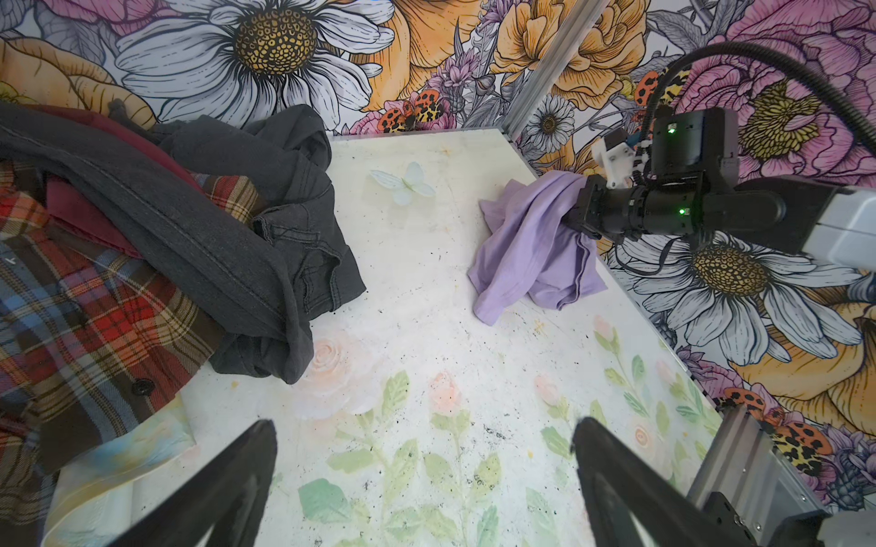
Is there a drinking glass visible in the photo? No, there is not.
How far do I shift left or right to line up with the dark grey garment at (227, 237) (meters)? left by 0.155 m
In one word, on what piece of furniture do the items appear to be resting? Table
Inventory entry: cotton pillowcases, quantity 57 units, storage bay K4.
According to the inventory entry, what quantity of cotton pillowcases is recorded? 57 units
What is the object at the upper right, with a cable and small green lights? A robotic arm
